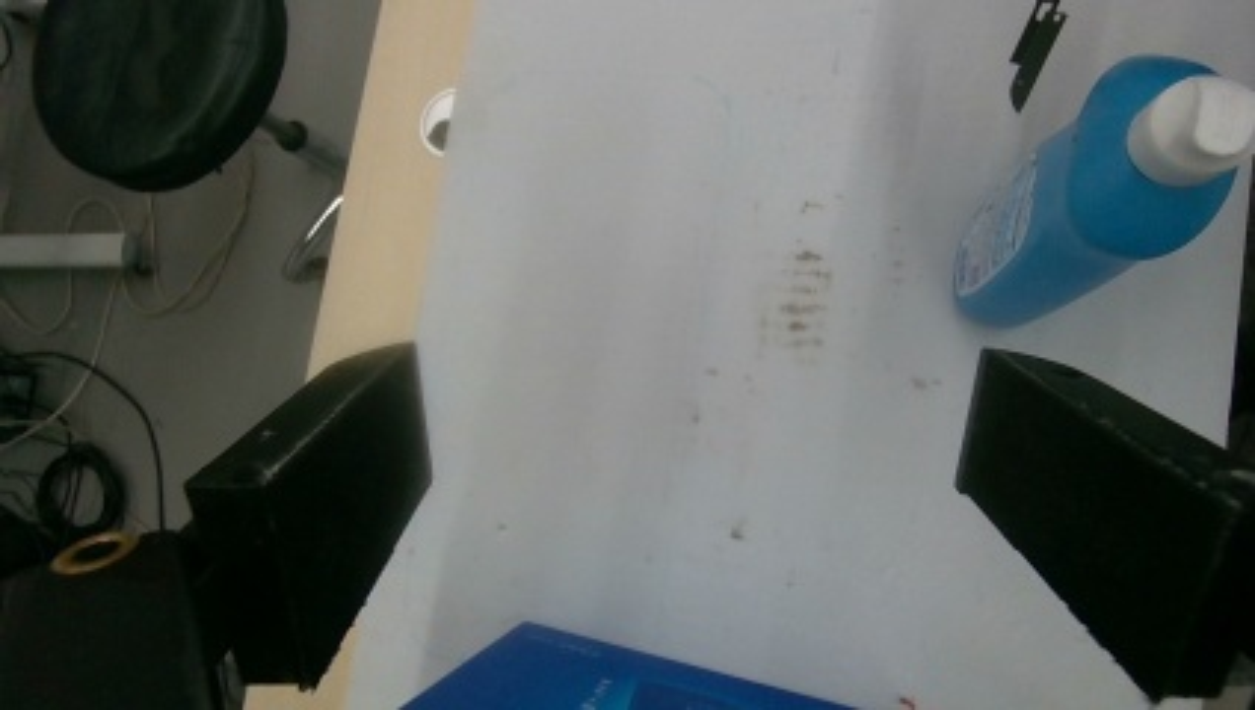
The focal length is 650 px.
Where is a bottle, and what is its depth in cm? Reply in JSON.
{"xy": [1117, 190], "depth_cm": 22.7}
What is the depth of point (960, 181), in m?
0.39
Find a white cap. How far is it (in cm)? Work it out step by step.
Pixel: (1191, 131)
Opposite edges: (1191, 78), (1191, 184)
Size in pixels = 184 - 78 = 106 px
Actual size ≈ 3.3 cm
Depth = focal length * actual size / size in pixels = 650 * 3.3 / 106 = 20.2 cm
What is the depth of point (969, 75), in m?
0.40
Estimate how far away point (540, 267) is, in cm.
44.5
